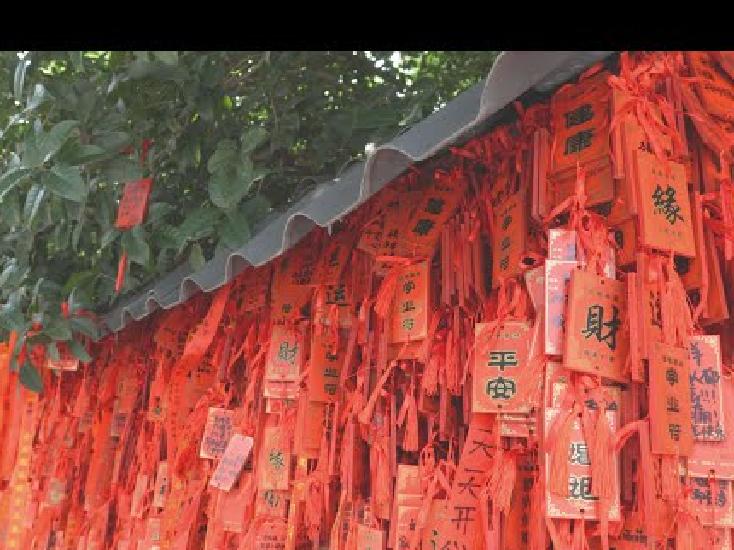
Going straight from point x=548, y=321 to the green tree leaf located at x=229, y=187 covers 0.74 m.
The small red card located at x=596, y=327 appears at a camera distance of 1.20 m.
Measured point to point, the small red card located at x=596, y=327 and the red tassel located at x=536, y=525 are 0.23 m apart.
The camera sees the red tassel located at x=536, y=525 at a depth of 1.23 m.
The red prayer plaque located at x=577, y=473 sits 1.16 m from the camera.
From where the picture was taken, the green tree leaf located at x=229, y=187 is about 1.79 m away.
